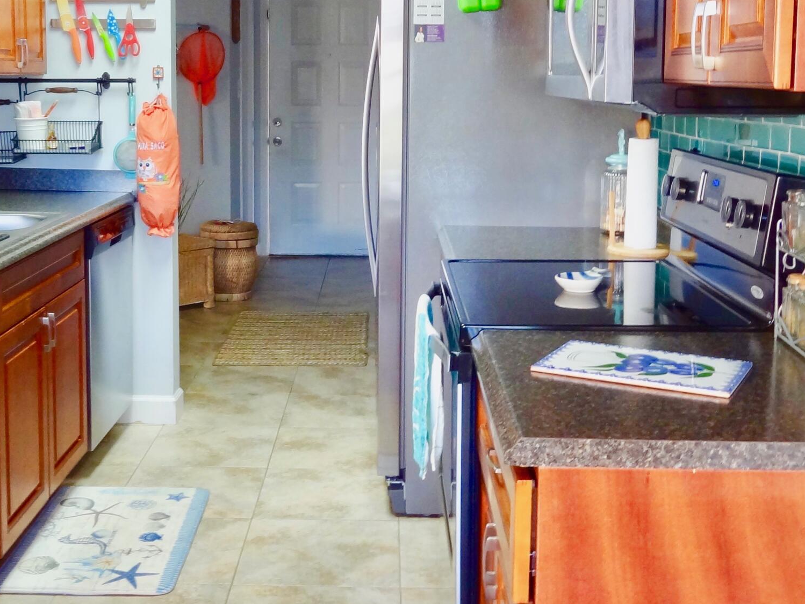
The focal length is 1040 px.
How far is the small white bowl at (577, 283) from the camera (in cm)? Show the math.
Edge pixels: (555, 281), (604, 276)
True size ≈ 9.8 cm
Size in pixels = √((604 - 555)² + (281 - 276)²) = 49 px
Depth = focal length × true size / size in pixels = 1040 × 9.8 / 49 = 208.0 cm
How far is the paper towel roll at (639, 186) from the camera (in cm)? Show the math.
Edge pixels: (642, 138), (640, 249)
True size ≈ 26.6 cm
Size in pixels = √((642 - 640)² + (249 - 138)²) = 111 px
Depth = focal length × true size / size in pixels = 1040 × 26.6 / 111 = 249.2 cm
